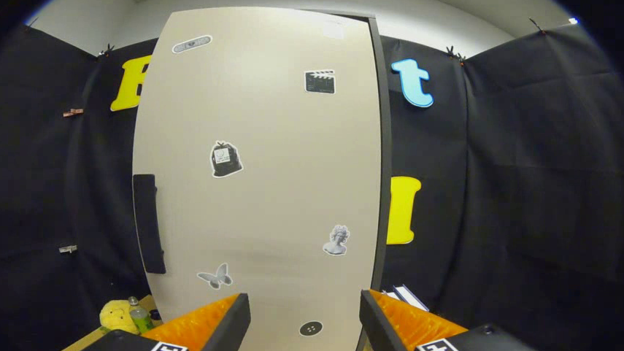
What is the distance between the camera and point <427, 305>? About 769 millimetres
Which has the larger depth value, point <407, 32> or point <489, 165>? Point <407, 32>
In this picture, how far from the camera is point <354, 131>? About 302 millimetres
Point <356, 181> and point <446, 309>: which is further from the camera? Point <446, 309>
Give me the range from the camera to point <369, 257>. About 309 millimetres
